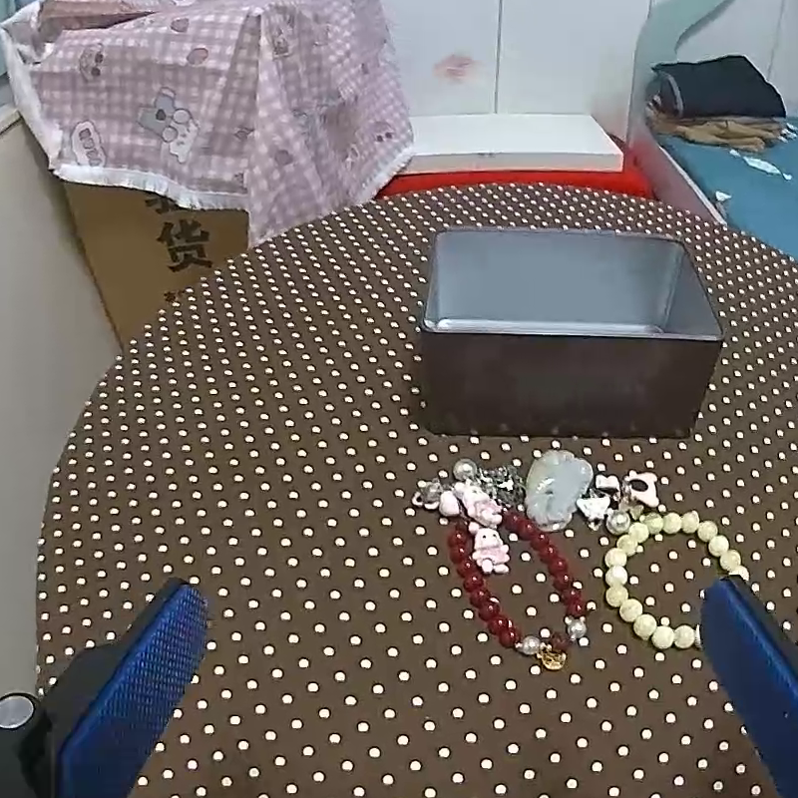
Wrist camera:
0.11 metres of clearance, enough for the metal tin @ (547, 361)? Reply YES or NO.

NO.

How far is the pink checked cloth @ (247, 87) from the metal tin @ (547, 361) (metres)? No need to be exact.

0.76 metres.

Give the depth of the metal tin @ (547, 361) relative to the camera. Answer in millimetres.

284 millimetres.

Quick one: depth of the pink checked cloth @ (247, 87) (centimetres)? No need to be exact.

78 centimetres.

